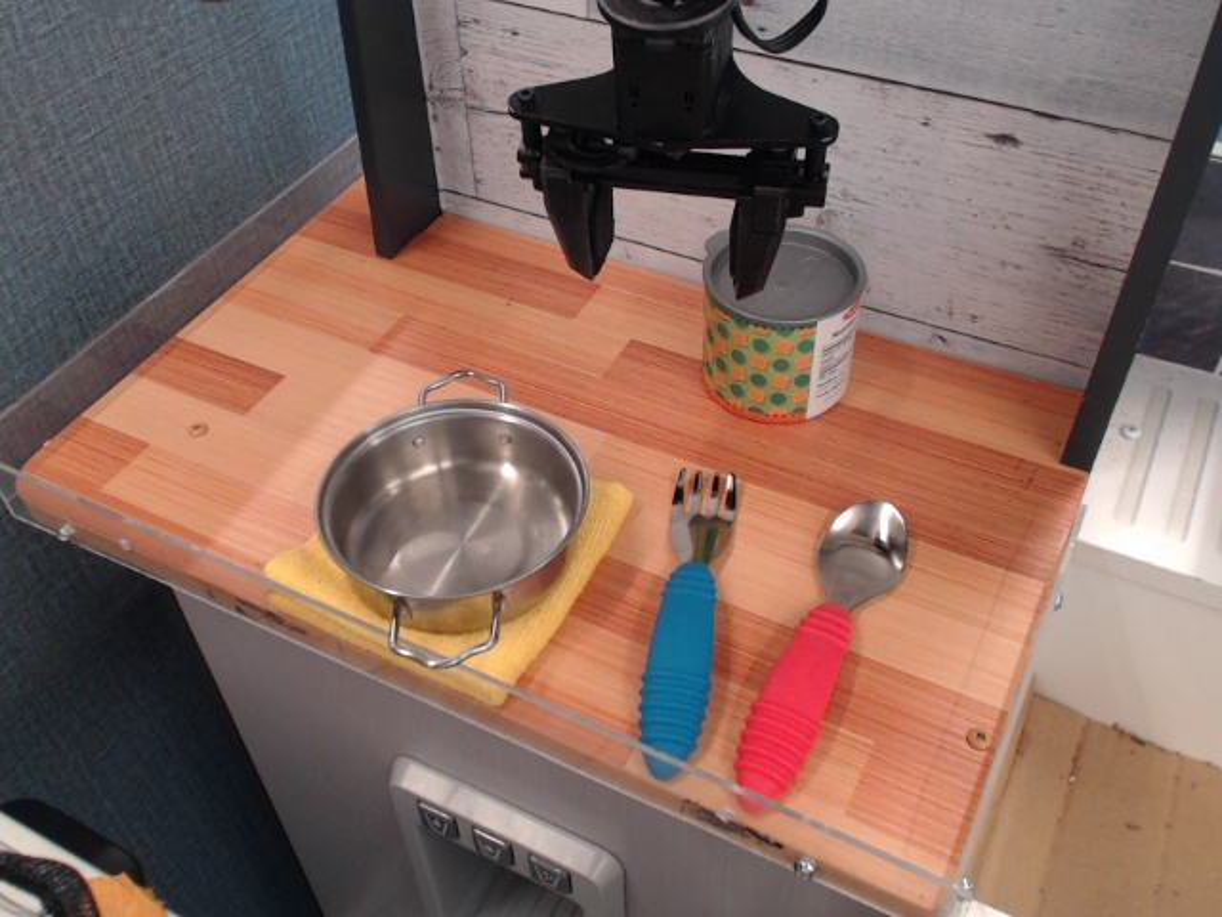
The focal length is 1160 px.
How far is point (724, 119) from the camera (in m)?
0.358
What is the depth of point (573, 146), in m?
0.372
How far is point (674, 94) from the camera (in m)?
0.341
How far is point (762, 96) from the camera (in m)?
0.364
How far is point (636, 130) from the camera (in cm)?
35.5
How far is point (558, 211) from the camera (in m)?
0.385
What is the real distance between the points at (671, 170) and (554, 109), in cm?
4.2
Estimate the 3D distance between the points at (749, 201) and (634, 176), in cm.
4.0
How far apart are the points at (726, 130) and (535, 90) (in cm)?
6.4
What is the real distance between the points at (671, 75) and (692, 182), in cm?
4.6
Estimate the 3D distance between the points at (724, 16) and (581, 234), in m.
0.096
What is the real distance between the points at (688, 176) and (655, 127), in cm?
2.6
